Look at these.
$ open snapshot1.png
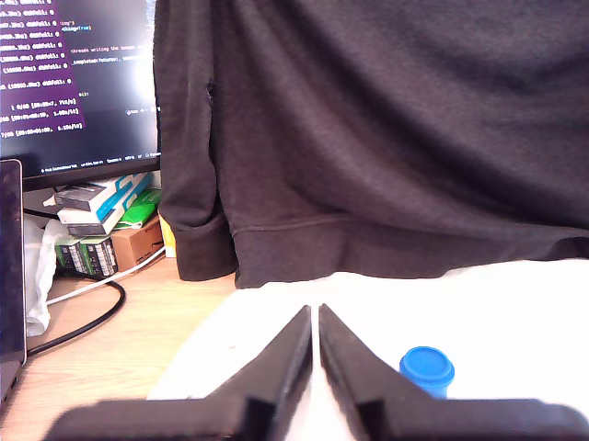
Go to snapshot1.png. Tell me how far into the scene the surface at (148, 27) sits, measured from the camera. The depth is 456 mm.
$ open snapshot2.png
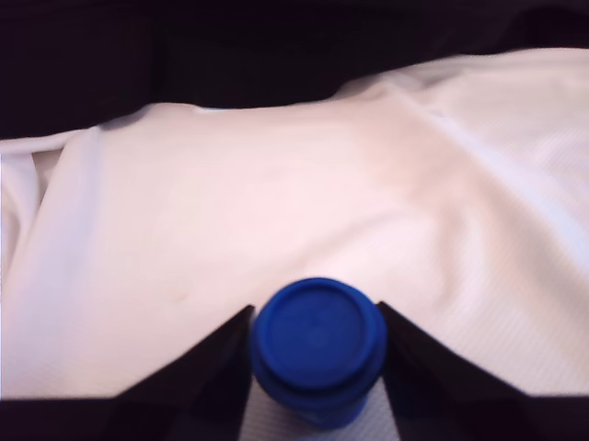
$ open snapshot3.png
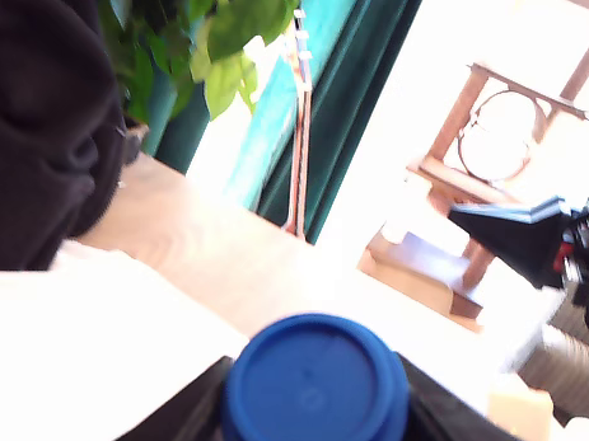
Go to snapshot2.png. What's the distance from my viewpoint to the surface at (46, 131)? Estimated at 215 mm.
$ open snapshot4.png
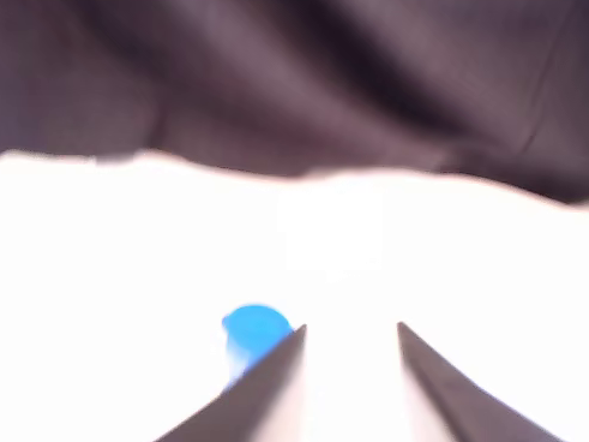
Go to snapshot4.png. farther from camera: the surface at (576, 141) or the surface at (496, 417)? The surface at (576, 141) is deeper.
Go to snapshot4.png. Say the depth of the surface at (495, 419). I'd estimate 83 mm.
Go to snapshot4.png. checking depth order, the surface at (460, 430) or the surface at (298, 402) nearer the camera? That's the surface at (460, 430).
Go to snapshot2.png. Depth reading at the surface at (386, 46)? Approximately 232 mm.
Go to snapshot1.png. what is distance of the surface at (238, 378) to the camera Roughly 86 mm.
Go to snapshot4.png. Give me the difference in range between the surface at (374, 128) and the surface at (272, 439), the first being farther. That's about 351 mm.
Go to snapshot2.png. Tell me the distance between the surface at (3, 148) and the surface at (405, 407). The distance is about 212 mm.
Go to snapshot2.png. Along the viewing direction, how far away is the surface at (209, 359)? Looks like 95 mm.
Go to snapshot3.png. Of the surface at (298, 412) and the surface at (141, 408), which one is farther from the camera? My answer is the surface at (141, 408).
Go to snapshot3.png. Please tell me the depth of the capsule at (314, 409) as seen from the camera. Around 101 mm.
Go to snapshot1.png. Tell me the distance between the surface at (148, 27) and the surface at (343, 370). Around 472 mm.
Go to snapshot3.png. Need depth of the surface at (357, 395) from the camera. Looks like 103 mm.
